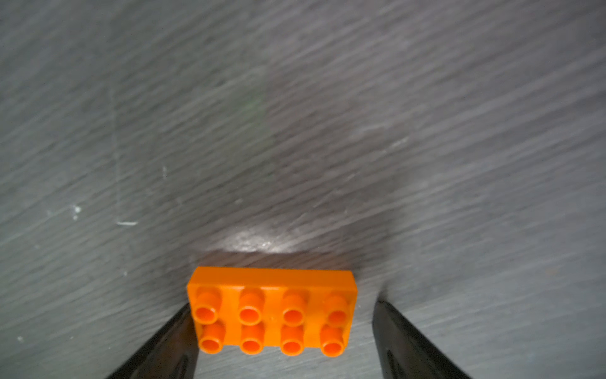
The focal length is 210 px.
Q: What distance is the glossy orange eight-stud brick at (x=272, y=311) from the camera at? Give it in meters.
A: Its depth is about 0.079 meters.
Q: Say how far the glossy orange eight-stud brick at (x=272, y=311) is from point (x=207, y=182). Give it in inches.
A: About 2.0 inches, straight-line.
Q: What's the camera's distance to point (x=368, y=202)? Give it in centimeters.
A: The depth is 7.1 centimeters.
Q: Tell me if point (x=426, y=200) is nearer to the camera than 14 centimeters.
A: yes
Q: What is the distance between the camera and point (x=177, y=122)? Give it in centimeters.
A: About 6.3 centimeters from the camera.
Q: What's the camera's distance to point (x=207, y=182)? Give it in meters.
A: Depth: 0.070 meters.
